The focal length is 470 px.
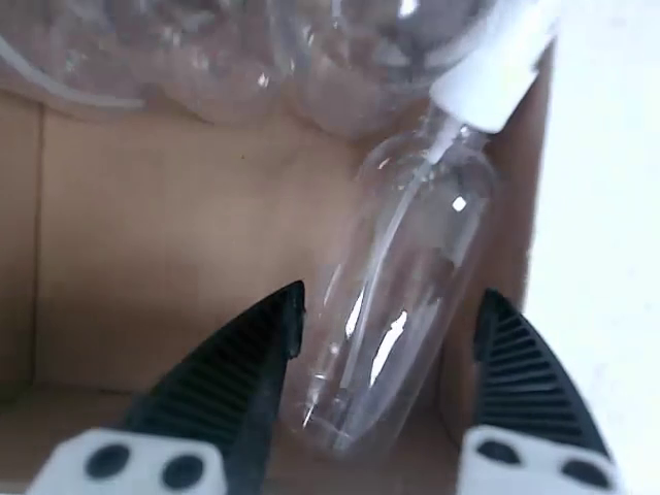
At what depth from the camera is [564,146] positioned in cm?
18.0

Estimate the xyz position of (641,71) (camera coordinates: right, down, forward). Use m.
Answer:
(0.122, -0.065, 0.179)

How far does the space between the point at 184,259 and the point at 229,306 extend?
25mm

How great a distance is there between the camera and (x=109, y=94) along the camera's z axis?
0.173 metres

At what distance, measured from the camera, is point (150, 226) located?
177mm

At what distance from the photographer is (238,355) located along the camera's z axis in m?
0.105

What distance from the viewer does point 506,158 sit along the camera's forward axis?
0.601 ft

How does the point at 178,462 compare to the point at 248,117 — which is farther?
the point at 248,117

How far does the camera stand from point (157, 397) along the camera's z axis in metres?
0.090

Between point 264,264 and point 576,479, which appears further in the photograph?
point 264,264

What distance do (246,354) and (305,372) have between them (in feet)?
0.263

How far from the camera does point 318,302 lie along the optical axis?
181 millimetres

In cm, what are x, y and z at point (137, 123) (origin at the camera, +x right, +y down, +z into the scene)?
(-6.9, -4.4, 17.4)

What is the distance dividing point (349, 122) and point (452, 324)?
0.294ft

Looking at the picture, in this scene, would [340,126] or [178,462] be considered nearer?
[178,462]

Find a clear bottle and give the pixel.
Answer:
(407, 279)

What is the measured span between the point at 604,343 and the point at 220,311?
0.500ft

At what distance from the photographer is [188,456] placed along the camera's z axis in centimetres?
7.5
